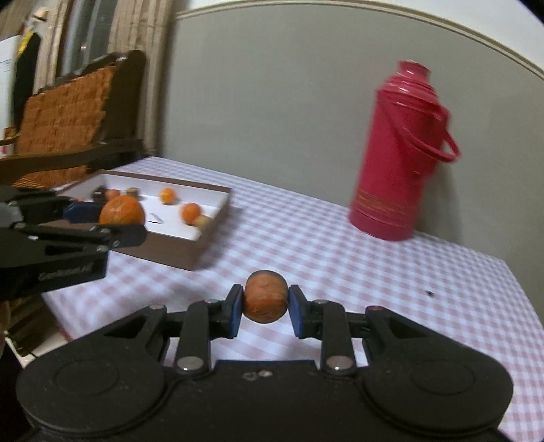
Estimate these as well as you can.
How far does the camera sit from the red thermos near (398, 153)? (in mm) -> The red thermos near (398, 153) sits about 407 mm away.
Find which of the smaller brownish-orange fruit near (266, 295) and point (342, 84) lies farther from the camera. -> It's point (342, 84).
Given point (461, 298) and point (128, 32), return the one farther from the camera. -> It's point (128, 32).
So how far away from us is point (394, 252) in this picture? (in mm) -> I'd say 436 mm.
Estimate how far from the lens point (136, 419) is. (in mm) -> The camera is 34 mm from point (136, 419).
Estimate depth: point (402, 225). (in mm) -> It's roughly 462 mm from the lens.
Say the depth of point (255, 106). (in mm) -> Point (255, 106) sits about 660 mm away.
